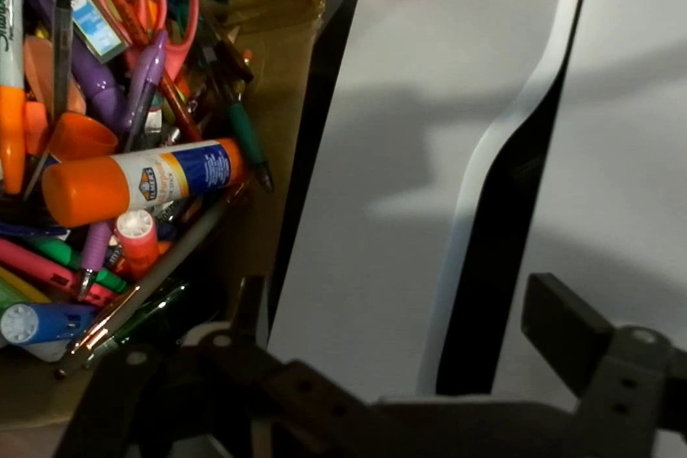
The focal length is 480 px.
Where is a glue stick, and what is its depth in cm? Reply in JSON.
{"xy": [102, 186], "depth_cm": 20.3}
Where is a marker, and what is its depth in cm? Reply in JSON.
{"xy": [12, 141], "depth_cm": 22.6}
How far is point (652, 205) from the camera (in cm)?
15.4
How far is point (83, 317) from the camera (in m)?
0.23
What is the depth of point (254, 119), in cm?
28.2
